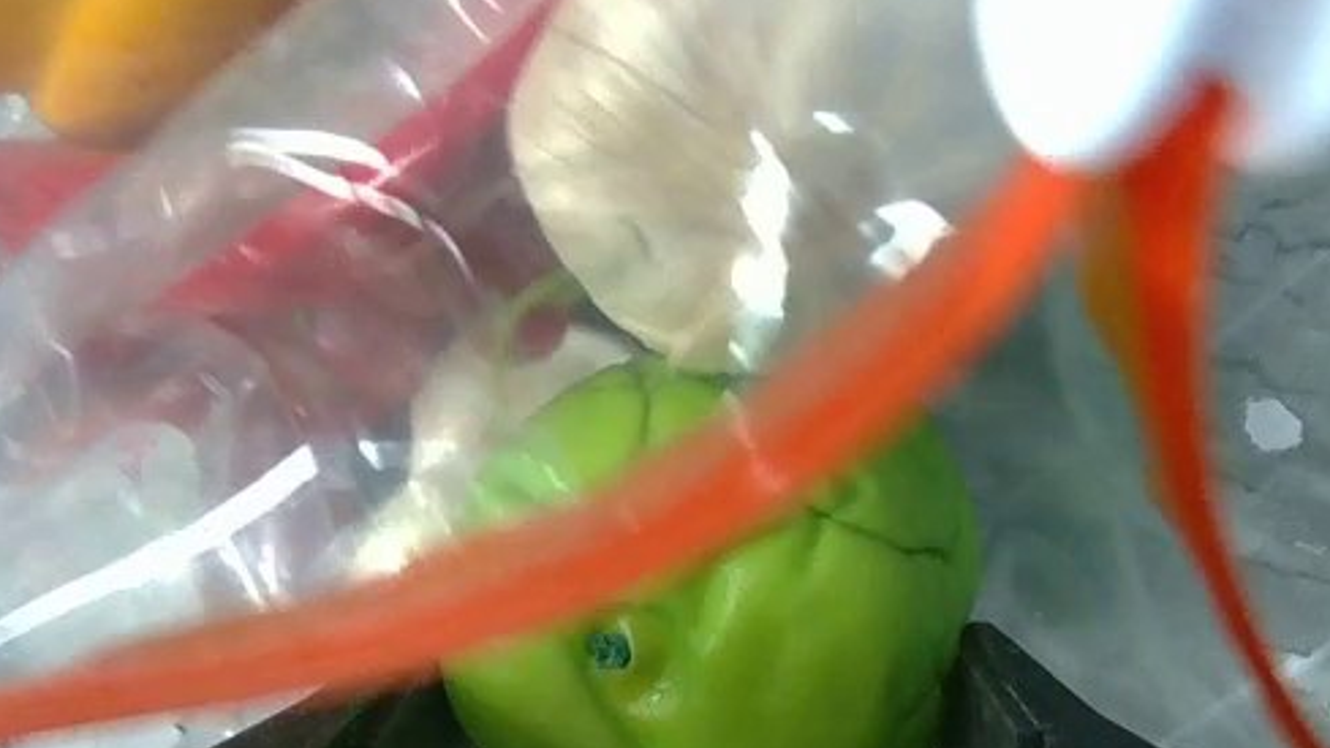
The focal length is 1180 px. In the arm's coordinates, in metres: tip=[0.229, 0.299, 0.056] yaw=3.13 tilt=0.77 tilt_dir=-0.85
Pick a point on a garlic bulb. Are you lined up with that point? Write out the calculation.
Garlic bulb: pixel (752, 121)
Where the gripper would land if lowered vertically: (724, 646)
Gap right in the image ~ -0.002 m
Gap up in the image ~ 0.063 m
Image right, in the arm's axes = (cos(yaw), sin(yaw)) = (cos(3.13), sin(3.13)) = (-1.000, 0.012)
Image up, in the arm's axes = (-sin(yaw), cos(yaw)) = (-0.012, -1.000)
Move = gap right * image right + gap up * image up = -0.002 * (-1.000, 0.012) + 0.063 * (-0.012, -1.000) = (0.001, -0.063) m
New position = tip + move = (0.229, 0.299) + (0.001, -0.063) = (0.230, 0.236) m
Distance to move = sqrt(0.001**2 + (-0.063)**2) = 0.063 m
Lined up (within 0.02 m)? 0.063 >= 0.02, so no
